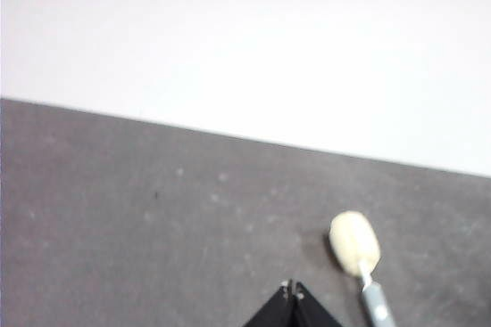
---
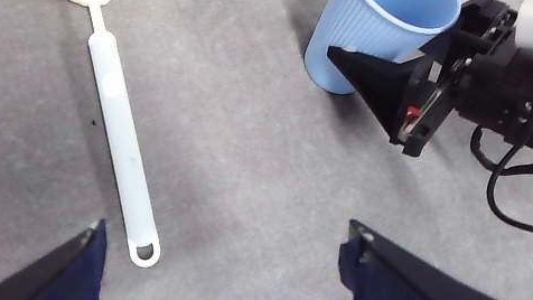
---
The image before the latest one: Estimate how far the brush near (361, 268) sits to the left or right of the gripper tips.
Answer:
The off-center distance of the brush near (361, 268) from the gripper centerline is 3.1 inches to the right.
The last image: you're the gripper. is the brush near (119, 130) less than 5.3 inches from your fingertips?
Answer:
No
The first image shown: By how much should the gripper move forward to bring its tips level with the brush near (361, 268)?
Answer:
Projected onto the approach axis, the distance from the fingertips to the brush near (361, 268) comes to 12.3 inches.
